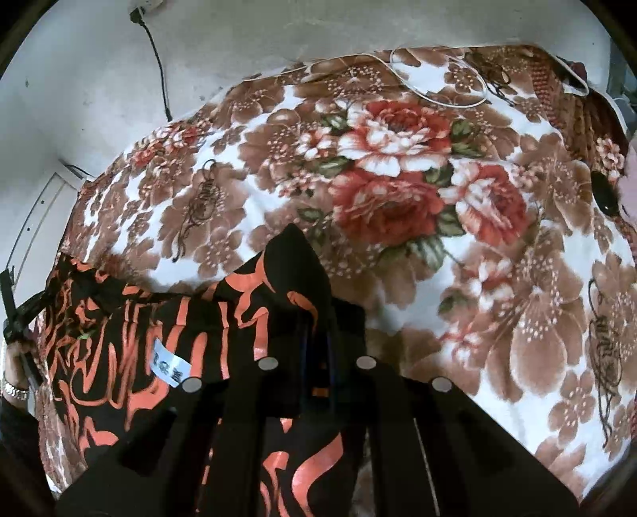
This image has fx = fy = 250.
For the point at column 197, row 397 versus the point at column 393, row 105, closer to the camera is the point at column 197, row 397.
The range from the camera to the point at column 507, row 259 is 20.8 cm.
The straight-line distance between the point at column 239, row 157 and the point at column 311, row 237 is 23.6 cm.
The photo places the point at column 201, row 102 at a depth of 51.5 cm.
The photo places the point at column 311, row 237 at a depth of 29.5 cm.
